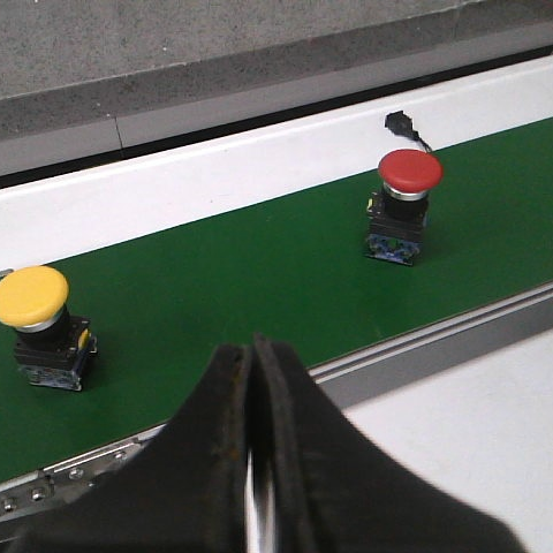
the red button at (413, 172)_width - 1.5 in.
the yellow button at (31, 294) distance from viewpoint - 11.6 in.
the yellow button at (31, 294) to the red button at (413, 172) straight line - 9.1 in.
